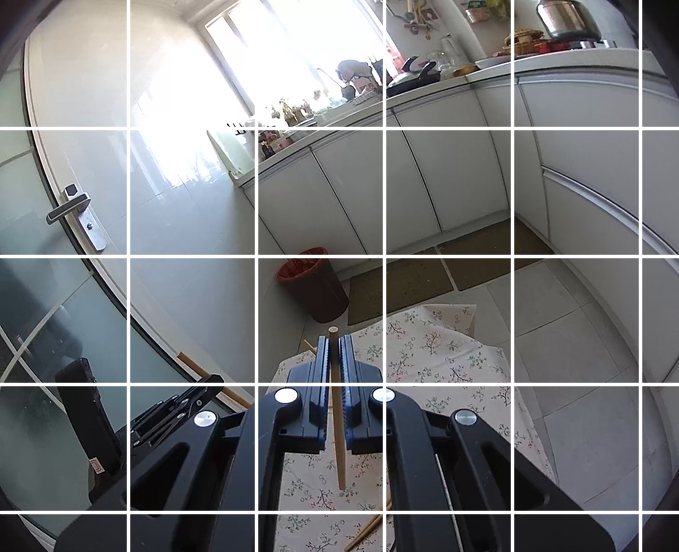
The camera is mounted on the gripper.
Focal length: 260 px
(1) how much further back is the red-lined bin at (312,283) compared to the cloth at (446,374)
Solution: about 65 centimetres
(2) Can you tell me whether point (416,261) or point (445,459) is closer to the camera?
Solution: point (445,459)
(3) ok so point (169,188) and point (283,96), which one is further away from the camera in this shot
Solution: point (283,96)
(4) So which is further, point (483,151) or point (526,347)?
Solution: point (483,151)
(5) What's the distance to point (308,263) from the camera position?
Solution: about 132 centimetres
